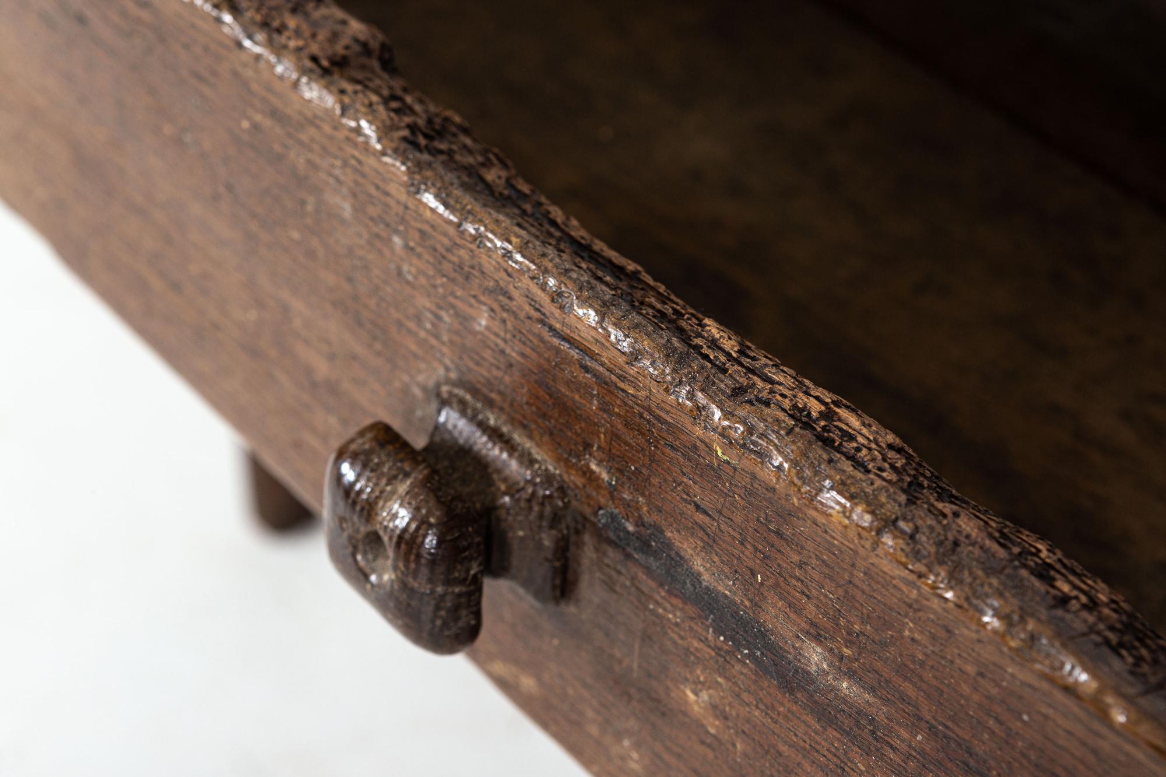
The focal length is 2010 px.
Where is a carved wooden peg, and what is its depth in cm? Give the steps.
Pixel: (445, 521)
Opposite edges: (324, 517), (569, 524)
Apparent size = √((569 − 324)² + (524 − 517)²) = 245 px
True size ≈ 4.2 cm
Depth = focal length × true size ÷ apparent size = 2010 × 4.2 ÷ 245 = 34.5 cm
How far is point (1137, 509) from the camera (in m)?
0.441
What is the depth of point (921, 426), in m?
0.451
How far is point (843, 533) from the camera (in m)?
0.291
